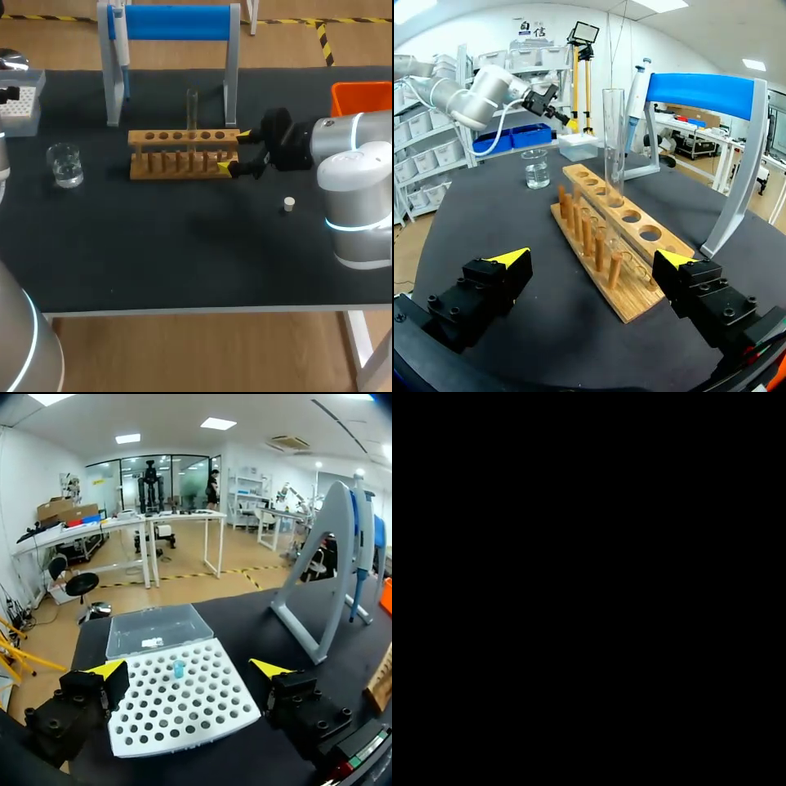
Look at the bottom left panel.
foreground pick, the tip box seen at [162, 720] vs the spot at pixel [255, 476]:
The tip box seen at [162, 720]
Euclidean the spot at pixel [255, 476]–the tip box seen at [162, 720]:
516.5 cm
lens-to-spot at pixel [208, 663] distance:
16.3 cm
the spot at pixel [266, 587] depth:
190.7 cm
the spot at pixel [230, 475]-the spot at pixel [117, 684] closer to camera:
The spot at pixel [117, 684]
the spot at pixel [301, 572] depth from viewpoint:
26.8 cm
